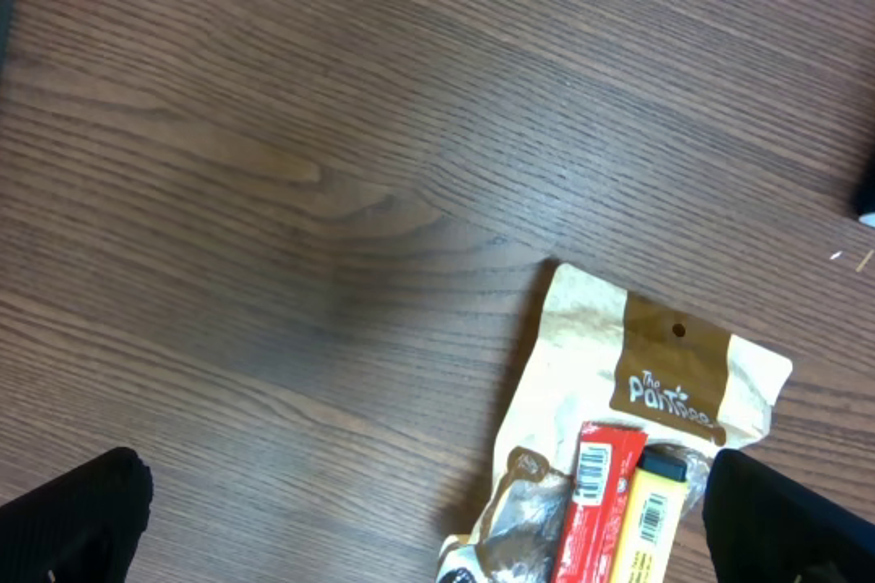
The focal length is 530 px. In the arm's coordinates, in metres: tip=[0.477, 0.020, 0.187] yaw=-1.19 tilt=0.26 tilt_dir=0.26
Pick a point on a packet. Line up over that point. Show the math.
Packet: pixel (635, 366)
Spot straight below the gripper: (405, 285)
Gap right in the picture ≈ 0.116 m
Gap up in the picture ≈ -0.035 m
Picture right, in the arm's axes = (cos(yaw), sin(yaw)) = (cos(-1.19), sin(-1.19)) = (0.372, -0.928)
Picture up, in the arm's axes = (-sin(yaw), cos(yaw)) = (0.928, 0.372)
Move = gap right × picture right + gap up × picture up = 0.116 × (0.372, -0.928) + (-0.035) × (0.928, 0.372) = (0.011, -0.121) m
Target = tip + move = (0.477, 0.020) + (0.011, -0.121) = (0.488, -0.101) m
Length of the move = √(0.011² + (-0.121)²) = 0.121 m
Lined up to begin with (within 0.02 m)? 0.121 ≥ 0.02, so no
